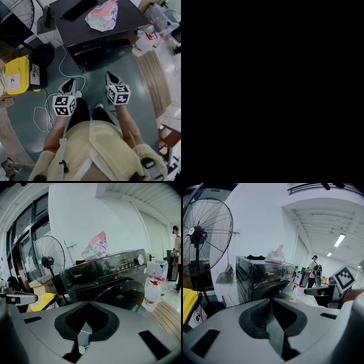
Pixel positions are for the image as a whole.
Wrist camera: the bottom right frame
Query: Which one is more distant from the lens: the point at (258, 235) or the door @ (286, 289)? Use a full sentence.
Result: Comparing how far the point at (258, 235) and the door @ (286, 289) are from the camera, the farther is the point at (258, 235).
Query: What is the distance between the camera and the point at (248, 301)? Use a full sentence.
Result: Measured from the camera, the point at (248, 301) is 12 inches away.
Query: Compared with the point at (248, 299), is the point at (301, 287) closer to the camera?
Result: No.
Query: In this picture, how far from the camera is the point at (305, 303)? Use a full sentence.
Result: The camera is separated from the point at (305, 303) by 57 inches.
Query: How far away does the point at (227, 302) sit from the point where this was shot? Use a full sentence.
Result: The point at (227, 302) lies at roughly 24 inches from the camera.
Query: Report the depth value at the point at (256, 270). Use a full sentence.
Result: Along the camera's viewing axis, the point at (256, 270) is 9 inches out.
